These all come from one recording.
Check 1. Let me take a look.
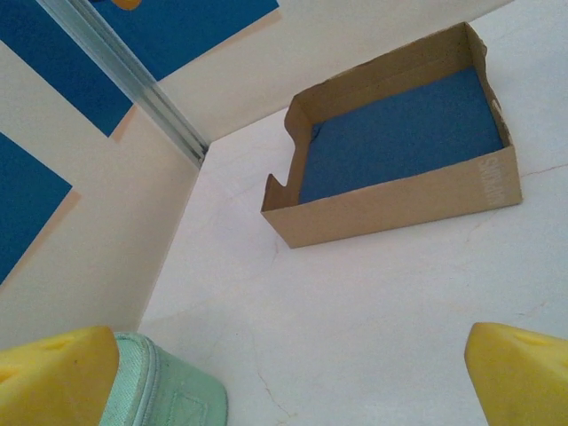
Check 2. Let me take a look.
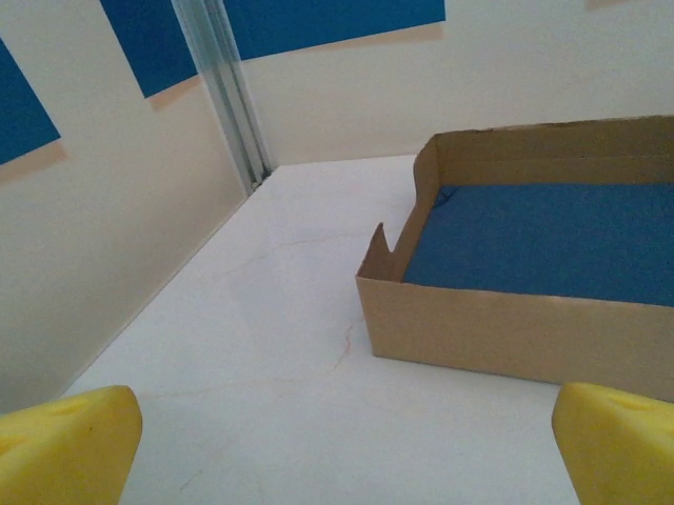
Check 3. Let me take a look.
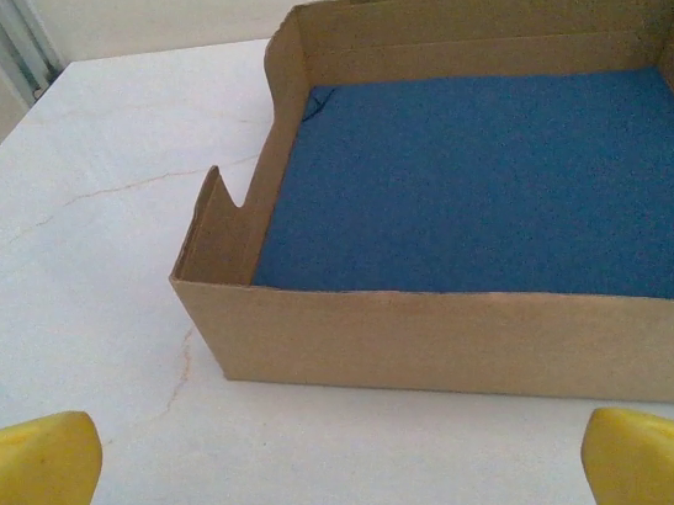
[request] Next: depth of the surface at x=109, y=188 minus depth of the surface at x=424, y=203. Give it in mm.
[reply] 49 mm
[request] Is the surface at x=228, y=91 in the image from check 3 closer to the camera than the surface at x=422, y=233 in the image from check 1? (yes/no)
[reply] no
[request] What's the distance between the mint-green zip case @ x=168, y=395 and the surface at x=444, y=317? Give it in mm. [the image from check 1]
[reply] 192 mm
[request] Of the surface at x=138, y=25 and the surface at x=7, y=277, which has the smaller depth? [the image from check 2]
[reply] the surface at x=7, y=277
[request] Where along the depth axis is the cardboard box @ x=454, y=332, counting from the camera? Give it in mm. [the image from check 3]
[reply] 135 mm
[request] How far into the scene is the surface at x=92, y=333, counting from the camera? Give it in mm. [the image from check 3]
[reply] 206 mm
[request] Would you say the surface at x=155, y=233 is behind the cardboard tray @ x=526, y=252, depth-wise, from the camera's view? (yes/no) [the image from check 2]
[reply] yes
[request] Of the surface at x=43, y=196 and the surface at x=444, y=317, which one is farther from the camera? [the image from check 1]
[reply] the surface at x=43, y=196
